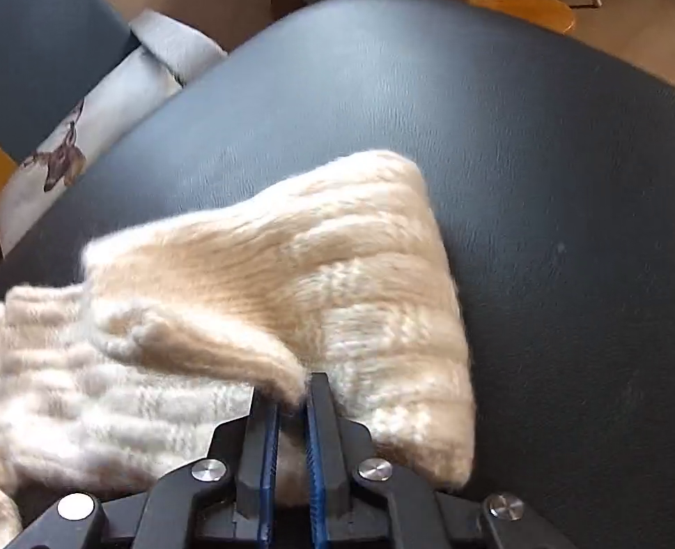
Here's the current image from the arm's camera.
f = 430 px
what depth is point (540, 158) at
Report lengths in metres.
0.161 m
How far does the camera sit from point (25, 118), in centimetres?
67.7 cm
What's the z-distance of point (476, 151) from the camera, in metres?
0.177 m
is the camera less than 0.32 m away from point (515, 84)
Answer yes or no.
yes
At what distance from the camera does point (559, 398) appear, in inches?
4.5 in
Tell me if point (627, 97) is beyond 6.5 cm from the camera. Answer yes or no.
yes
